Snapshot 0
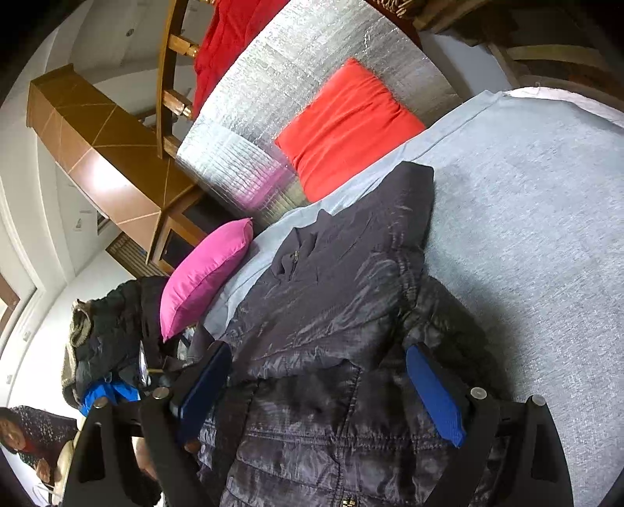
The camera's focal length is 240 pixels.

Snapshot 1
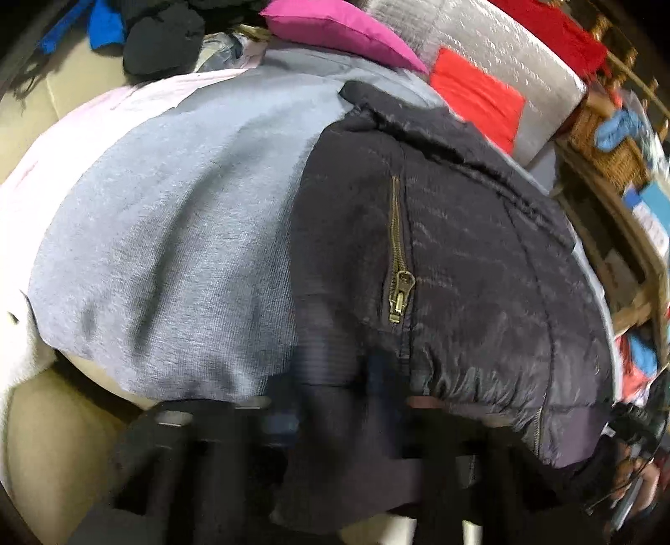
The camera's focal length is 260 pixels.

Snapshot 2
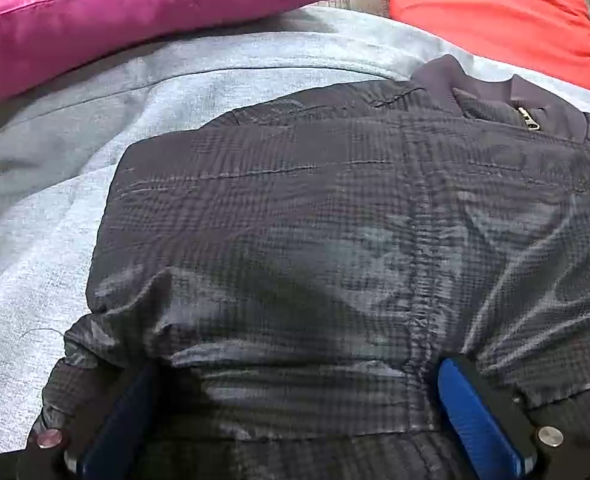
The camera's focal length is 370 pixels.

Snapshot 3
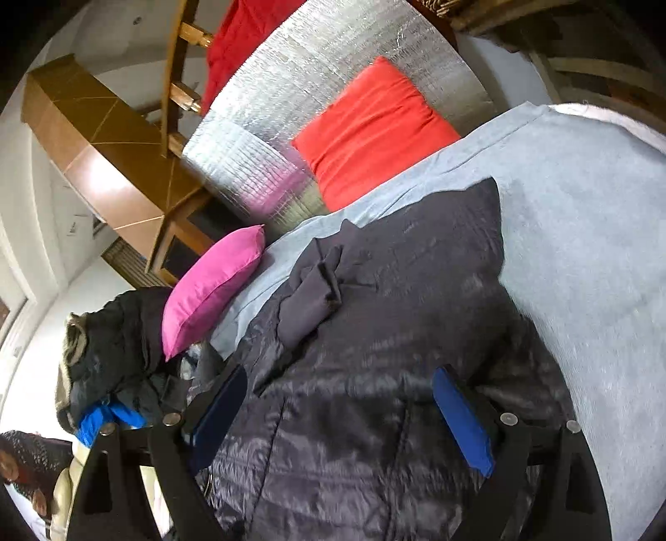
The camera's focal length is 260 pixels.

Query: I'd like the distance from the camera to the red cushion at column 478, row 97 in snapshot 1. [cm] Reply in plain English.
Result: The red cushion at column 478, row 97 in snapshot 1 sits about 61.9 cm away.
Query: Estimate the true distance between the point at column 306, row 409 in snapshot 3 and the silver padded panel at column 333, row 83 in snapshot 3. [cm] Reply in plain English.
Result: About 77.1 cm apart.
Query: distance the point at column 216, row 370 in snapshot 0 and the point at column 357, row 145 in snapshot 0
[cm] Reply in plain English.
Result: ~56.7 cm
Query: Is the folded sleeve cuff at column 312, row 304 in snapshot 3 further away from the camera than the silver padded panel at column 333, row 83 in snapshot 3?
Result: no
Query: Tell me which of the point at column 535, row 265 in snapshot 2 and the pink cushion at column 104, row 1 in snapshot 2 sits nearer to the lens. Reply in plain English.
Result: I'd say the point at column 535, row 265 in snapshot 2.
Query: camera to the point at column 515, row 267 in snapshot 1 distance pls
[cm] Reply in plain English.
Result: Roughly 19.7 cm.
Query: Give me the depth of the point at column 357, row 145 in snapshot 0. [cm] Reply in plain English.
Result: Somewhere near 51.5 cm.
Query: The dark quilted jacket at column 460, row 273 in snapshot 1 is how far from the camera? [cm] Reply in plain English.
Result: Depth: 16.6 cm.
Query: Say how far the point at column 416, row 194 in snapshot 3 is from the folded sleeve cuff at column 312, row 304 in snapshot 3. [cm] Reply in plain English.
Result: About 24.0 cm.
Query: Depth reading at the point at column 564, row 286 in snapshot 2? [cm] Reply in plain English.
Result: It's roughly 10.3 cm from the lens.
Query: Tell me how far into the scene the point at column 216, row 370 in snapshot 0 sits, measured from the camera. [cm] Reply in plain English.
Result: It's about 9.2 cm away.
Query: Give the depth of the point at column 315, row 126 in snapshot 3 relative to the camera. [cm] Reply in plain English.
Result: The depth is 61.2 cm.
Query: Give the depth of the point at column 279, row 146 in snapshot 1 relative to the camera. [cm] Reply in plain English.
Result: 20.4 cm.
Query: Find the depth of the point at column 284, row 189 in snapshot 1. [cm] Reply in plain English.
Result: Close to 17.8 cm.
